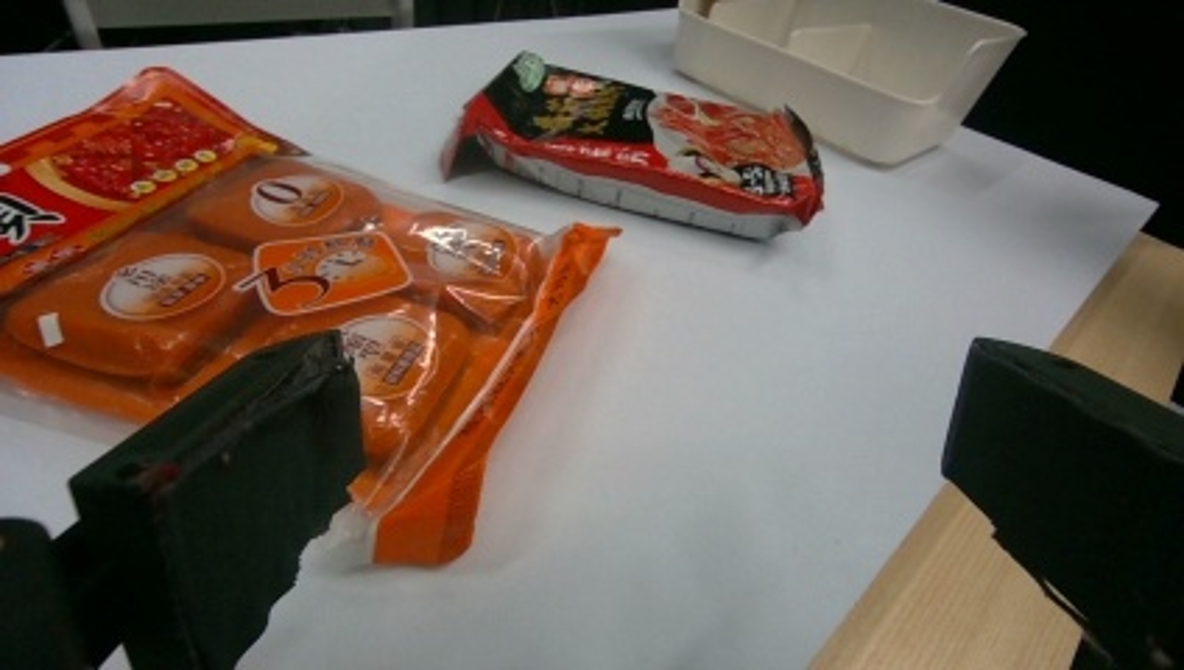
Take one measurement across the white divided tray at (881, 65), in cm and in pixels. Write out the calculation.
Actual span ≈ 20.7 cm
Opposite edges: (702, 82), (987, 82)
Span in the image = 987 - 702 = 285 px
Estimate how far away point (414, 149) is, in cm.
34.4
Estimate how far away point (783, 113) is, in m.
0.383
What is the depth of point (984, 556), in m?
0.205
